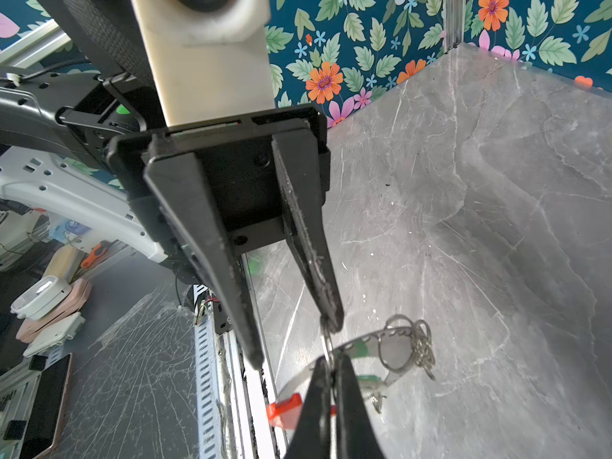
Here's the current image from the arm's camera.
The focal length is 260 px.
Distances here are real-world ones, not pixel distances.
distance from point x=434, y=254 to point x=137, y=121 is roughly 389 millimetres
Checking point x=574, y=117 against point x=607, y=345, the one with less depth is point x=607, y=345.
The range from the camera to point x=137, y=121 is 195 millimetres.
Point x=200, y=345 and point x=509, y=132 are 668 millimetres apart.
In this image, the depth of point x=505, y=313 is roughly 308 millimetres.
The 3D distance between point x=574, y=117 and point x=505, y=313 comes to 365 millimetres.
Along the camera's viewing axis, point x=200, y=345 is 485 millimetres out.
Looking through the camera, point x=434, y=254 is about 386 millimetres away.
